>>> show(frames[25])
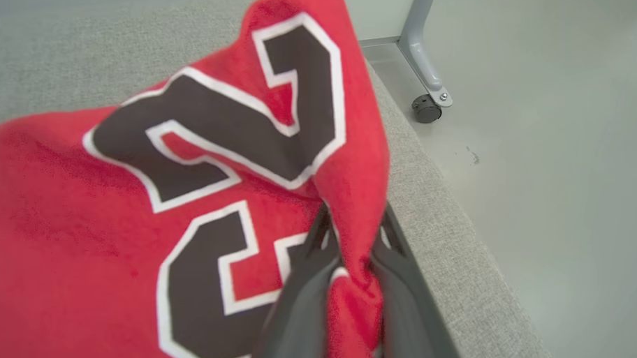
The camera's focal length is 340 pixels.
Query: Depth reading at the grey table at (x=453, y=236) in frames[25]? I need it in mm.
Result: 175 mm
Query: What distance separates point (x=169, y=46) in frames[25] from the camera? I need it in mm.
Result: 248 mm
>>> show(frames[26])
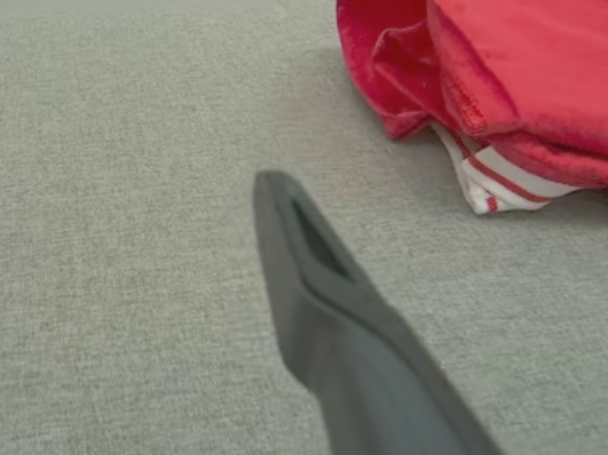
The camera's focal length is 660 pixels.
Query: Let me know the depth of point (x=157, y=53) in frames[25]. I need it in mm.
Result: 242 mm
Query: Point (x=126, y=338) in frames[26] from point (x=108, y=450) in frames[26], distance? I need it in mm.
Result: 37 mm
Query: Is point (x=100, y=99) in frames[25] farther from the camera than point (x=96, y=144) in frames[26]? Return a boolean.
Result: False
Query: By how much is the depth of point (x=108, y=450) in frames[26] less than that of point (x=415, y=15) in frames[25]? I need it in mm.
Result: 549 mm
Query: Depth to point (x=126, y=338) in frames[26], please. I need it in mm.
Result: 214 mm
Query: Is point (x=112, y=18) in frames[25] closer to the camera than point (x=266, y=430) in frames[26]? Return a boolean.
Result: False
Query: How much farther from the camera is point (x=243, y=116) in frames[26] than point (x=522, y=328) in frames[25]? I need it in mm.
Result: 157 mm
